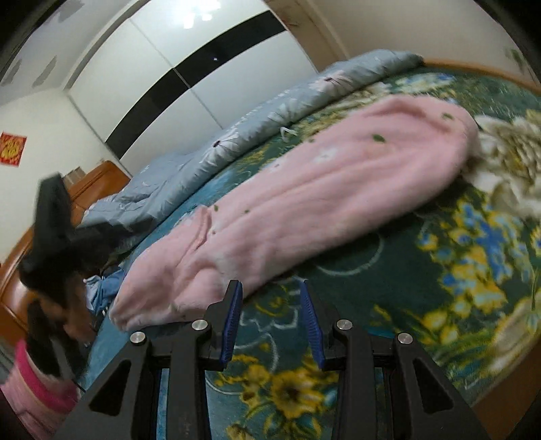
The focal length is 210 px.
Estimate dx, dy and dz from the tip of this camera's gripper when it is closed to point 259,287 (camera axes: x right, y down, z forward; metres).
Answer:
(-0.011, 0.019, 0.080)

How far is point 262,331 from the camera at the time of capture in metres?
0.174

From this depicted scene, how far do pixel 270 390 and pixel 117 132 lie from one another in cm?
236.6

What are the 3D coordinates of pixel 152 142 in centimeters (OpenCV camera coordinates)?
(-113.4, -88.2, 163.8)

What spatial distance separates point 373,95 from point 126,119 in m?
2.112

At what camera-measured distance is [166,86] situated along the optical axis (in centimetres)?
135.2

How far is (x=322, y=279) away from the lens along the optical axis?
174 mm

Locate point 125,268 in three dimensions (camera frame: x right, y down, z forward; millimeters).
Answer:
(-595, 144, 697)

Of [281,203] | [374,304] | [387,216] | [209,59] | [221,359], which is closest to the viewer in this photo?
[221,359]

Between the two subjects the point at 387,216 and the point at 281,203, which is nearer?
the point at 387,216

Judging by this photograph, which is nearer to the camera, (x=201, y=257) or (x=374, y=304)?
(x=374, y=304)

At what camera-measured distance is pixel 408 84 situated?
347 mm

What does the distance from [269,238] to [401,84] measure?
0.567m

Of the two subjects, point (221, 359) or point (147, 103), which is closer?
point (221, 359)

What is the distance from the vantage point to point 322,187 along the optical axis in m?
0.187

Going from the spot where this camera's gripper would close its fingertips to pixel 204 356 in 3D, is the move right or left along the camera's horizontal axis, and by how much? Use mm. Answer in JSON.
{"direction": "left", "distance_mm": 26}

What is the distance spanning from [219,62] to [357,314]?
1994mm

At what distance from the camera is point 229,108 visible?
62.20 inches

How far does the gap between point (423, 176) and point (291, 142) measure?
1.232 ft

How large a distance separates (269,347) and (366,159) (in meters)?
0.210

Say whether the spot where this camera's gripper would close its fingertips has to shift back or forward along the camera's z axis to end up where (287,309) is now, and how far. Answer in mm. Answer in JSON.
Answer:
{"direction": "forward", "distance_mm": 45}

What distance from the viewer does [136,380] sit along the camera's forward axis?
0.046 metres

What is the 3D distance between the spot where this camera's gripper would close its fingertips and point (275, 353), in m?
0.068

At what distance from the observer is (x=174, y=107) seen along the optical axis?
149.2 cm

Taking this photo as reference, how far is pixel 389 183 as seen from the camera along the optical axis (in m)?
0.162

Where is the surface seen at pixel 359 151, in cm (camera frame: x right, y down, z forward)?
(10.2, -9.3, 20.8)

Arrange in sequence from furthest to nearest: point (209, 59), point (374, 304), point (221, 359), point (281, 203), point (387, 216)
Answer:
point (209, 59)
point (281, 203)
point (387, 216)
point (374, 304)
point (221, 359)
